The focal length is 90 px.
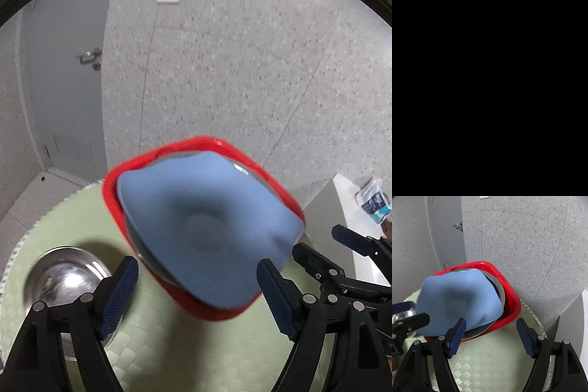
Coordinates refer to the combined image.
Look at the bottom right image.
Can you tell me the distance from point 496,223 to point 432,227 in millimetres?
1197

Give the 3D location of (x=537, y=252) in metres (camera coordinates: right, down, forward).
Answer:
(0.316, -0.283, 0.521)

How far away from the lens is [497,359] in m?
0.184

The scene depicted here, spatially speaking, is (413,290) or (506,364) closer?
(506,364)

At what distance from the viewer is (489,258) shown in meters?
0.805

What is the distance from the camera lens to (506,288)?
0.735 feet

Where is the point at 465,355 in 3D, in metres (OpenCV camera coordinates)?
(-0.063, 0.154, 0.190)

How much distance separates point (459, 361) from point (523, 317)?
216 millimetres

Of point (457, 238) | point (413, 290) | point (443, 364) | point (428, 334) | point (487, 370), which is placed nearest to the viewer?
point (443, 364)

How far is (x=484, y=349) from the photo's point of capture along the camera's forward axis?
20.2cm

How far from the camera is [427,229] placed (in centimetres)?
98.0

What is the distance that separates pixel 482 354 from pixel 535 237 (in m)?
0.652

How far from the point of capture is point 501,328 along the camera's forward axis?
23.8 cm

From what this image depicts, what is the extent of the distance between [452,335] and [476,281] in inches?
6.60

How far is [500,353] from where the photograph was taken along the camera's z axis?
0.638 feet

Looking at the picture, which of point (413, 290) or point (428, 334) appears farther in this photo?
point (413, 290)

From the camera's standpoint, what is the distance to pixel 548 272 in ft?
1.827
